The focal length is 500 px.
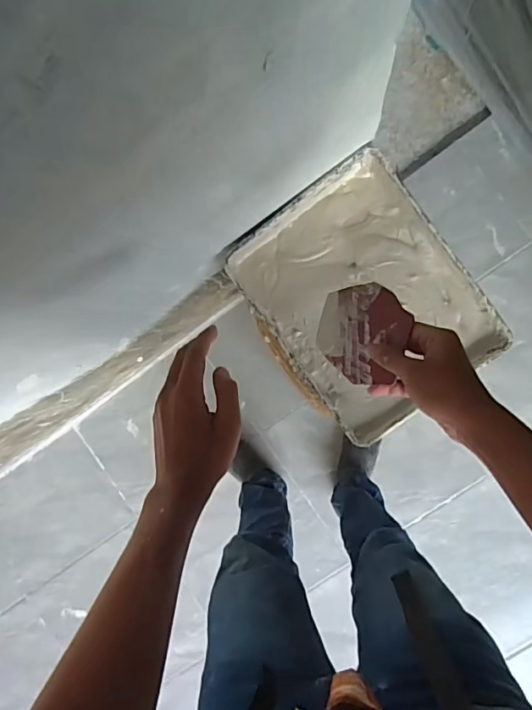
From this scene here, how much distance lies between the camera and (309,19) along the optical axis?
13.33 inches

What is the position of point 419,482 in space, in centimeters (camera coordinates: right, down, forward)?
(37.7, 31.3, 123.4)

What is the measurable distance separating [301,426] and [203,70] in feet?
3.14

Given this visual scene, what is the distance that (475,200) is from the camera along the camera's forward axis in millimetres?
1184

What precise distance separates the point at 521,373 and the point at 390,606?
27.80 inches

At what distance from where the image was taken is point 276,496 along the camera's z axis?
3.607 feet

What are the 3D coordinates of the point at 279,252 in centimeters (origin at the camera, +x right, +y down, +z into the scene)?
(2.1, -16.1, 79.7)

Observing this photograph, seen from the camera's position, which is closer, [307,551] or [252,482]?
[252,482]

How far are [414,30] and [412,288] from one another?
787mm

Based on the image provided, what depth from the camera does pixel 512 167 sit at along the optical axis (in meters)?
1.15

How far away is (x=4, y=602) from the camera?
51.90 inches

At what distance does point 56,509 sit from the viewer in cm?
134.5

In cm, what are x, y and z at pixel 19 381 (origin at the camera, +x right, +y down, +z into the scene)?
(-34.0, 3.7, 69.2)

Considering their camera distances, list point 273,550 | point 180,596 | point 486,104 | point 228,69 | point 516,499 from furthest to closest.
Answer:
1. point 180,596
2. point 486,104
3. point 273,550
4. point 516,499
5. point 228,69

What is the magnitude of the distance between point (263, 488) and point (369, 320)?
703 mm

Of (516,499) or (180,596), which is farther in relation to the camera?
(180,596)

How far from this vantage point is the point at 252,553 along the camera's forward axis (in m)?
0.79

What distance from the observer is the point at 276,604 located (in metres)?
0.67

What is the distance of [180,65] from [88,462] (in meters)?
1.23

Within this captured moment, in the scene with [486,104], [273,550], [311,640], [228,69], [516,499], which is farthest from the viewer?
[486,104]

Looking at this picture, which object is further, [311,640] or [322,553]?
[322,553]

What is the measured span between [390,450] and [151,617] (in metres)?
0.99

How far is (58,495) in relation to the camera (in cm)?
134.4
